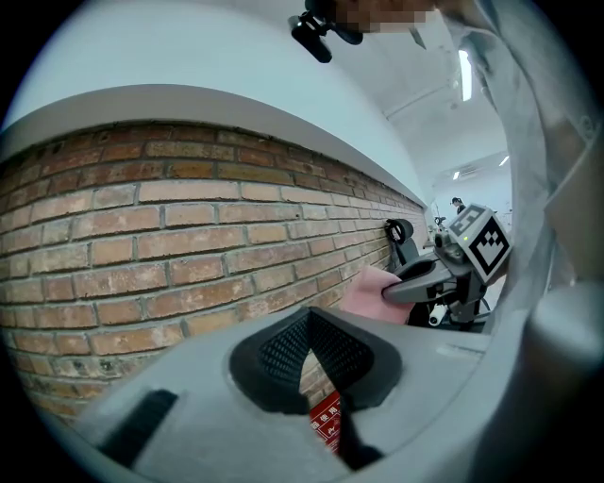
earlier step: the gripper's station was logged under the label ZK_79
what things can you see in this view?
brick wall, black gripper fingers, another gripper with a marker, pink item, ceiling lights
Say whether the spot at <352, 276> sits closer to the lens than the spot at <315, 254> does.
no
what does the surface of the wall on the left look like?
it has rows of reddish-brown and tan bricks with mortar lines between them.
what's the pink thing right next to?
the other gripper with the square marker
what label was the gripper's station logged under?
ZK_79
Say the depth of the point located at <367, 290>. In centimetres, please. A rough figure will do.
20
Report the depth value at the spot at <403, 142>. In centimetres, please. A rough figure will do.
215
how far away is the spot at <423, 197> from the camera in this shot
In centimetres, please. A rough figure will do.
202
